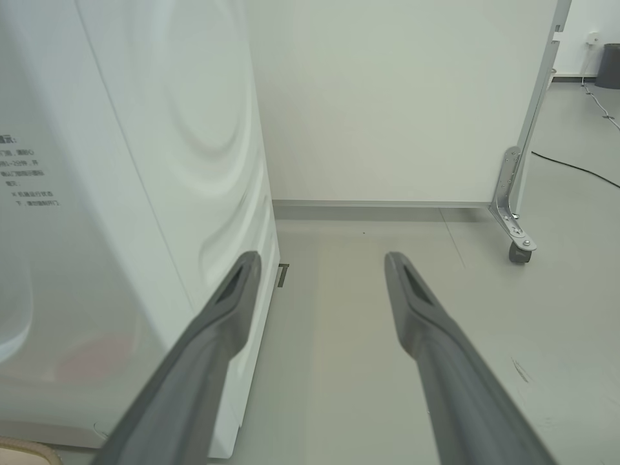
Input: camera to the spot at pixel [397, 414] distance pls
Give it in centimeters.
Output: 48.4 centimeters
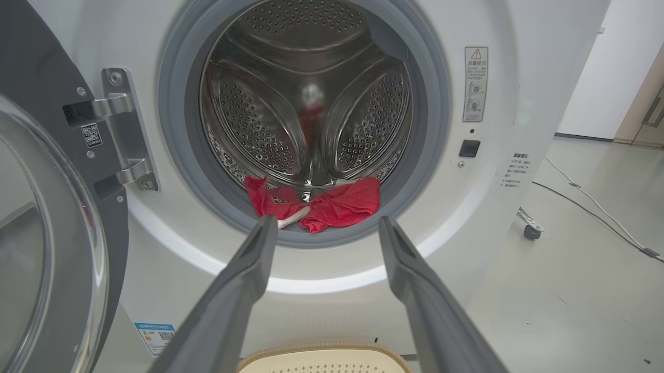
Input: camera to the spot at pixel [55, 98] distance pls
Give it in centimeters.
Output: 19.7 centimeters
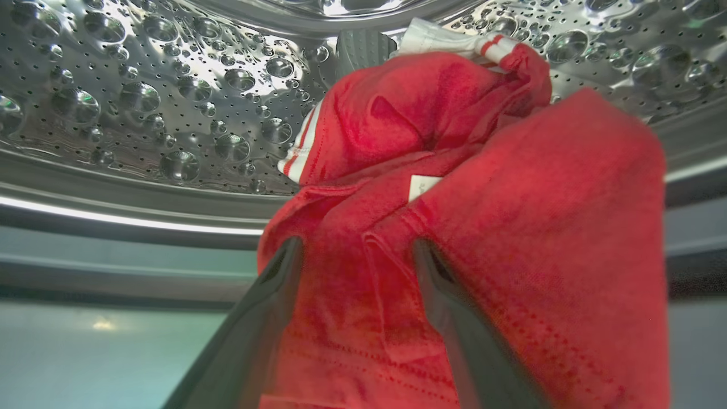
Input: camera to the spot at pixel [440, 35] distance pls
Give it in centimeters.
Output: 16.3 centimeters
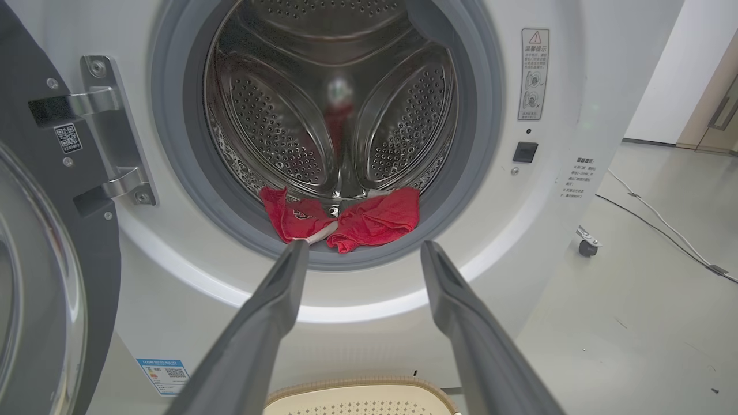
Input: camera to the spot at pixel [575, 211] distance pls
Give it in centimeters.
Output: 31.6 centimeters
